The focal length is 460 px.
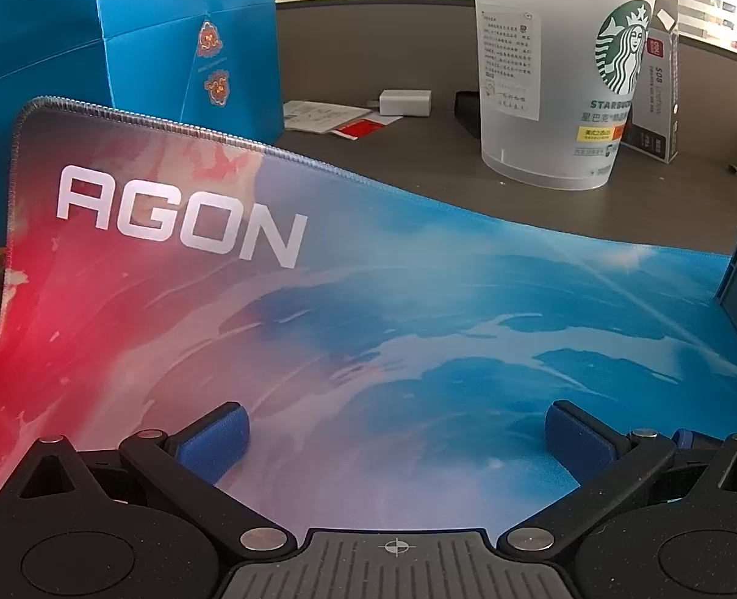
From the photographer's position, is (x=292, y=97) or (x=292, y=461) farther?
(x=292, y=97)

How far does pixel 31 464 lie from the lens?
73mm

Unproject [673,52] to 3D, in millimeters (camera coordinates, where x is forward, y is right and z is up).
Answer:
(265, 245, 202)

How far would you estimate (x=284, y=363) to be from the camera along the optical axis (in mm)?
184

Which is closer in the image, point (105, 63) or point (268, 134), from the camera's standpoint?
point (105, 63)

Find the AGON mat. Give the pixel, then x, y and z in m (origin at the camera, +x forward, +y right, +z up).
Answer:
(336, 314), at (0.205, -0.015, -0.007)

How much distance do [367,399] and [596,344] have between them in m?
0.103

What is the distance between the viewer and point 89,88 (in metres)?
0.158

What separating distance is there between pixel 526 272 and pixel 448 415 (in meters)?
0.099

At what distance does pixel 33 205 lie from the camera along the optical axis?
0.572ft

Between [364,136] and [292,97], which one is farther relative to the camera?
[292,97]

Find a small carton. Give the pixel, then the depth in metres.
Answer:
(657, 113), 0.321 metres

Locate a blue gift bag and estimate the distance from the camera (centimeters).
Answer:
(92, 57), 15.0 centimeters

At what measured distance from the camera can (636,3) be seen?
8.15 inches

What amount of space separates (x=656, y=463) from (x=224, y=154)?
20.8 cm

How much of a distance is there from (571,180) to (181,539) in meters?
0.323

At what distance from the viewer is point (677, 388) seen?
6.16 inches

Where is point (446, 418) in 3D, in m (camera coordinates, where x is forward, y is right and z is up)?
(0.159, 0.028, -0.043)

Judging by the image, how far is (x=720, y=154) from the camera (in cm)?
35.4

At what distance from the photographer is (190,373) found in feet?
0.592
